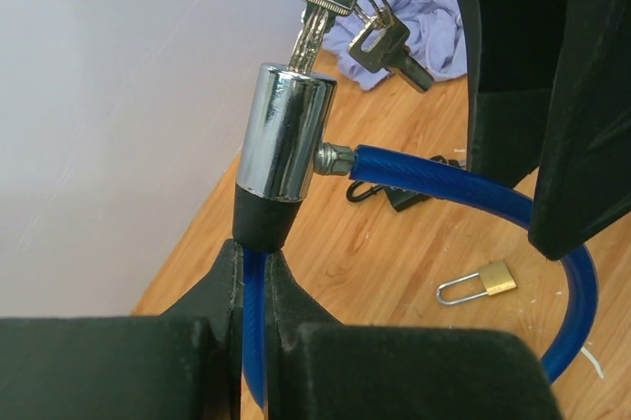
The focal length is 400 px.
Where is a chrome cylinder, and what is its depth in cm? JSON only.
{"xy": [294, 96], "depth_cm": 11.2}
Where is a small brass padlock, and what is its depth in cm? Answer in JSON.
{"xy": [493, 273], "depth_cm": 38.1}
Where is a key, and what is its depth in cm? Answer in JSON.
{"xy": [337, 5], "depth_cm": 11.1}
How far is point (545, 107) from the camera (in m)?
0.15
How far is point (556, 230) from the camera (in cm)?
11.8
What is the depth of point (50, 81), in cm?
55.5
